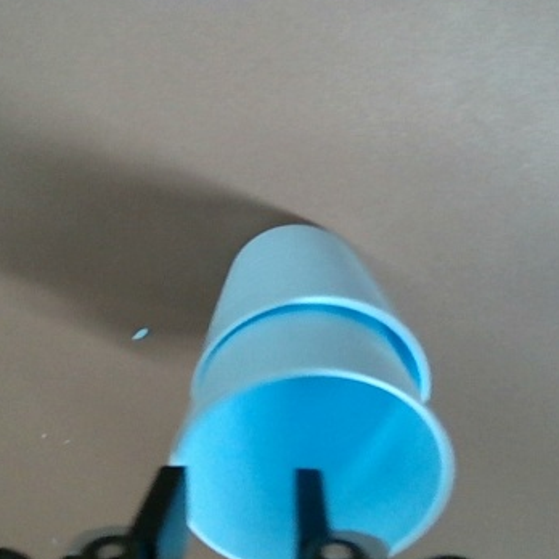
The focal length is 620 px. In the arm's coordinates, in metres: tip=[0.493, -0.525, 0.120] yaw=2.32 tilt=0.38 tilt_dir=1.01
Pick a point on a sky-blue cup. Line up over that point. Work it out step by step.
Sky-blue cup: pixel (310, 373)
Spot straight below the gripper: (237, 500)
Gap right in the picture ≈ 0.019 m
Gap up in the picture ≈ 0.047 m
Picture right, in the arm's axes = (cos(yaw), sin(yaw)) = (cos(2.32), sin(2.32)) = (-0.681, 0.732)
Picture up, in the arm's axes = (-sin(yaw), cos(yaw)) = (-0.732, -0.681)
Move = gap right × picture right + gap up × picture up = 0.019 × (-0.681, 0.732) + 0.047 × (-0.732, -0.681) = (-0.047, -0.018) m
Goal = tip + move = (0.493, -0.525) + (-0.047, -0.018) = (0.446, -0.543) m
Distance to move = √((-0.047)² + (-0.018)²) = 0.050 m
Lined up before moving (within 0.02 m)? 0.050 ≥ 0.02, so no
